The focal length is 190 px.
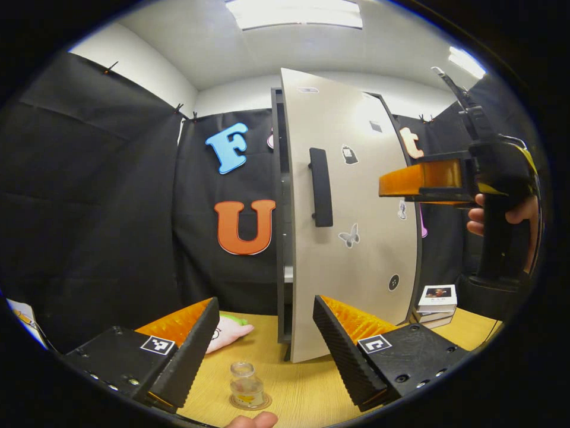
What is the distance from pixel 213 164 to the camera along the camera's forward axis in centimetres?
88.3

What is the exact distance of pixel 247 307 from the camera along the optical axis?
2.467 feet

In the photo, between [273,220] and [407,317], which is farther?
[273,220]

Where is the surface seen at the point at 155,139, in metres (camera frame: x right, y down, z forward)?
(-0.628, -0.419, 0.709)

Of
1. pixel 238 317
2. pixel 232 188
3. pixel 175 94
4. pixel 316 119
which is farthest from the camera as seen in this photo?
pixel 175 94

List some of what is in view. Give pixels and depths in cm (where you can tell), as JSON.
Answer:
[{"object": "pink plush toy", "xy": [227, 333], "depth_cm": 45.6}, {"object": "cabinet door", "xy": [350, 237]}, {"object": "black handle", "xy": [320, 187]}, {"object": "wooden bench", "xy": [302, 392]}, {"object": "small glass bottle", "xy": [244, 384]}]

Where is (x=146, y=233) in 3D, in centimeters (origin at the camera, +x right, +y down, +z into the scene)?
(-60.5, 10.0, 67.5)

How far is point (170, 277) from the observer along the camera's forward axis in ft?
2.488

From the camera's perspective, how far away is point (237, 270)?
77.3 centimetres

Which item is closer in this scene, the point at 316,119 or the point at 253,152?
the point at 316,119

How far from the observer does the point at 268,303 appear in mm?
742

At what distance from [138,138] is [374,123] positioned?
3.047ft

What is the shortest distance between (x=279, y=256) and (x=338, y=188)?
195 mm

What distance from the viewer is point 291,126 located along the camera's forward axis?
0.327m

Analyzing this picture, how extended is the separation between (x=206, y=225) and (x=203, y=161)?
0.378m

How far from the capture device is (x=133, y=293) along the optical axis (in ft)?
1.842

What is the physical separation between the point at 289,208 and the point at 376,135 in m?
0.303

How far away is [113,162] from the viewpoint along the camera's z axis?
51.1 centimetres
